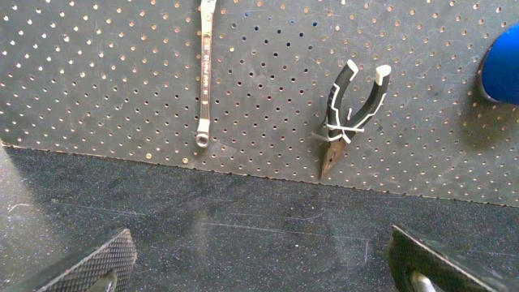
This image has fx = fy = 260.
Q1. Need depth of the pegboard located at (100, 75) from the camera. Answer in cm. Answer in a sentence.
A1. The camera is separated from the pegboard by 33.0 cm.

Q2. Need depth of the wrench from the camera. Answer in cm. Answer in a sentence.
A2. The camera is separated from the wrench by 34.8 cm.

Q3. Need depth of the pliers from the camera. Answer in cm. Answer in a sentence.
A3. The camera is separated from the pliers by 31.5 cm.

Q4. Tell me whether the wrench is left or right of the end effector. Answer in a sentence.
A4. With respect to the fingers, the wrench is located on the left.

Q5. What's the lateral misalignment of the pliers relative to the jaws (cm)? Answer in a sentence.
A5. Relative to the jaws, the side-to-side position of the pliers is 10.0 cm to the right.

